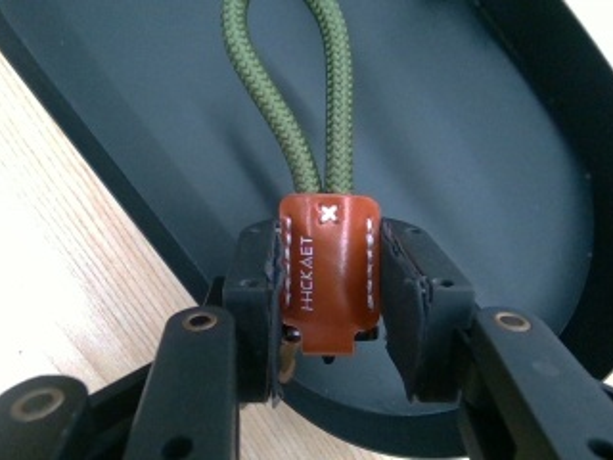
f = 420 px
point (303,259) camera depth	3.7 in
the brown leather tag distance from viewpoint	3.7 in
